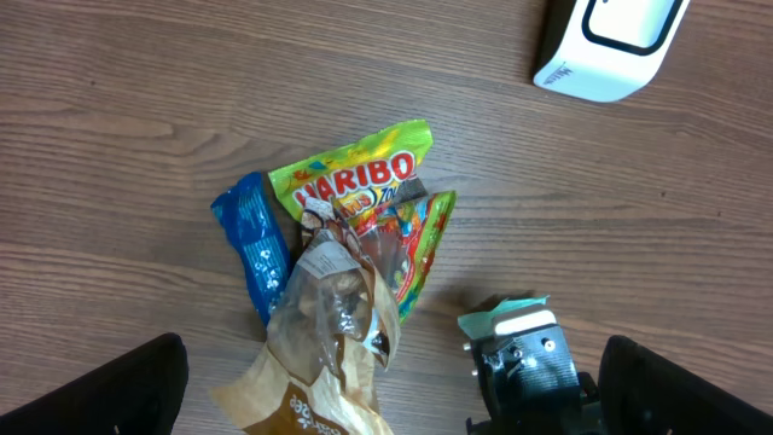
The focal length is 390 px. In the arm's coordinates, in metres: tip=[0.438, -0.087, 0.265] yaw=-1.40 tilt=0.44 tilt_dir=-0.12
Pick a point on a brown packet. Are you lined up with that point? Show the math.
Brown packet: pixel (304, 392)
Spot straight below the gripper: (351, 256)
Offset right in the image ~ -0.032 m
Offset up in the image ~ -0.094 m
Image right, in the arm's axes = (cos(yaw), sin(yaw)) = (cos(-1.40), sin(-1.40)) = (0.170, -0.985)
Image up, in the arm's axes = (-sin(yaw), cos(yaw)) = (0.985, 0.170)
Move = offset right * image right + offset up * image up = -0.032 * (0.170, -0.985) + (-0.094) * (0.985, 0.170) = (-0.098, 0.016) m
Goal = tip + move = (0.438, -0.087) + (-0.098, 0.016) = (0.340, -0.071) m
Distance to move = sqrt((-0.098)**2 + 0.016**2) = 0.099 m
Lined up (within 0.02 m)? 0.099 >= 0.02, so no
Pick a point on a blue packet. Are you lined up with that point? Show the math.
Blue packet: pixel (239, 206)
Spot straight below the gripper: (351, 256)
Offset right in the image ~ -0.086 m
Offset up in the image ~ 0.036 m
Image right, in the arm's axes = (cos(yaw), sin(yaw)) = (cos(-1.40), sin(-1.40)) = (0.170, -0.985)
Image up, in the arm's axes = (-sin(yaw), cos(yaw)) = (0.985, 0.170)
Move = offset right * image right + offset up * image up = -0.086 * (0.170, -0.985) + 0.036 * (0.985, 0.170) = (0.021, 0.091) m
Goal = tip + move = (0.438, -0.087) + (0.021, 0.091) = (0.459, 0.004) m
Distance to move = sqrt(0.021**2 + 0.091**2) = 0.093 m
Lined up (within 0.02 m)? 0.093 >= 0.02, so no
